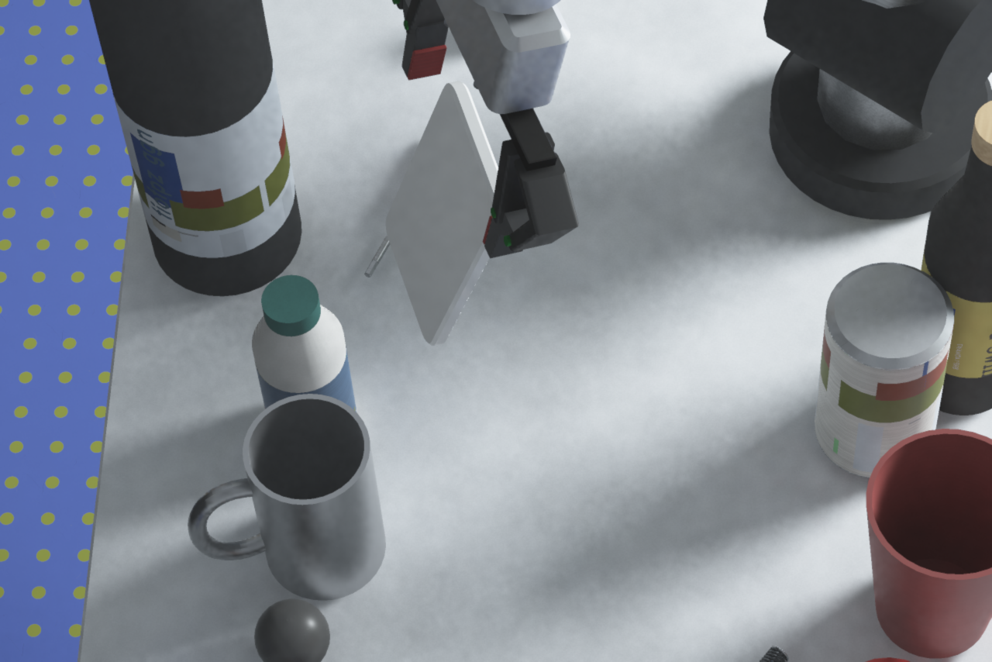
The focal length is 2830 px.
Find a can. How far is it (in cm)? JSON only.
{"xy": [880, 363], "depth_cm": 144.9}
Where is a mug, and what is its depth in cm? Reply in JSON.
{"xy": [306, 531], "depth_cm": 145.8}
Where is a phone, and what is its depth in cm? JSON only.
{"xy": [444, 213], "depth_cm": 125.3}
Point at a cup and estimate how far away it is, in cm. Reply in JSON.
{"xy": [936, 533], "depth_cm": 149.9}
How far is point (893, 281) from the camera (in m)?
1.473
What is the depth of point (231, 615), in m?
1.522
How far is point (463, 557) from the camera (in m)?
1.534
